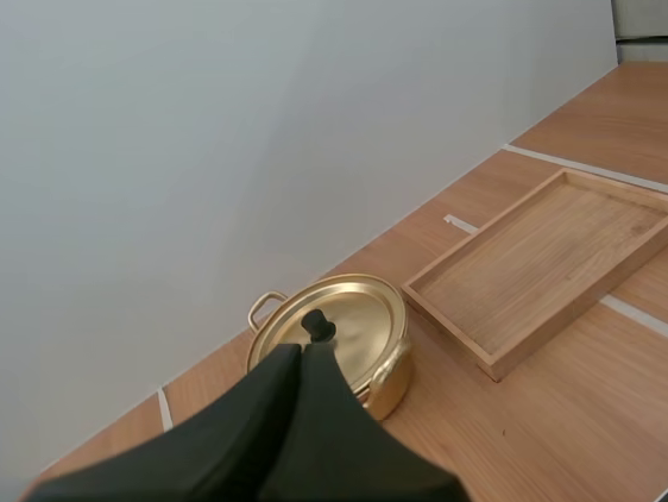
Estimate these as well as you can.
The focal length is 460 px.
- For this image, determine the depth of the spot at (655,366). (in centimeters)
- The spot at (655,366) sits about 35.6 cm away.
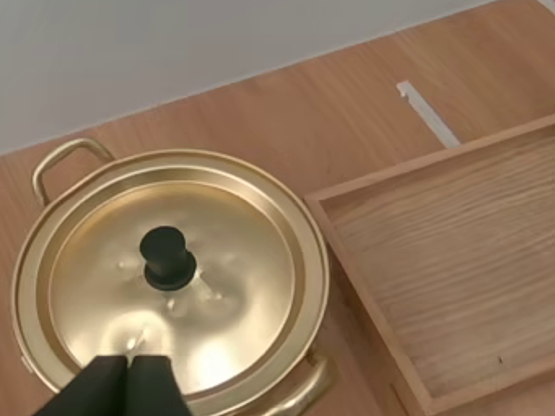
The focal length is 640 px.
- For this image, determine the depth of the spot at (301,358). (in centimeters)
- The spot at (301,358) sits about 31.7 cm away.
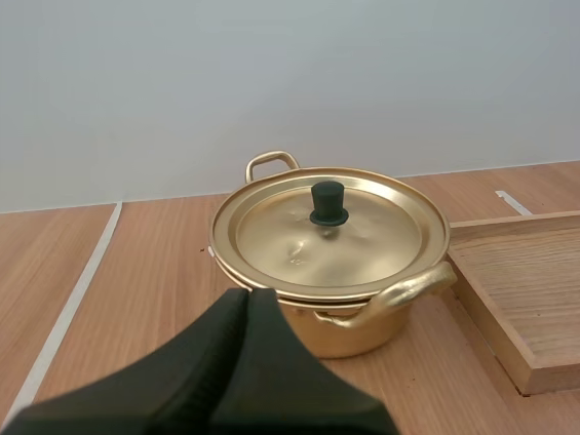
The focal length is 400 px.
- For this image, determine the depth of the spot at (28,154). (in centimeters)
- The spot at (28,154) sits about 44.5 cm away.
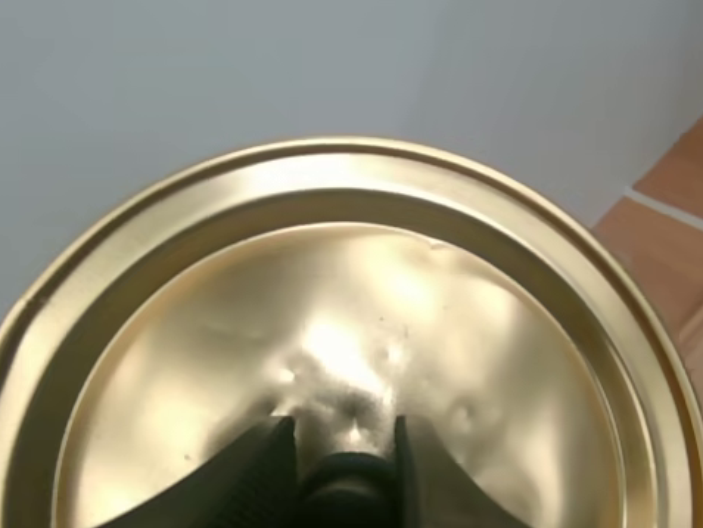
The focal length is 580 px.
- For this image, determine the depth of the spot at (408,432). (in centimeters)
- The spot at (408,432) sits about 12.0 cm away.
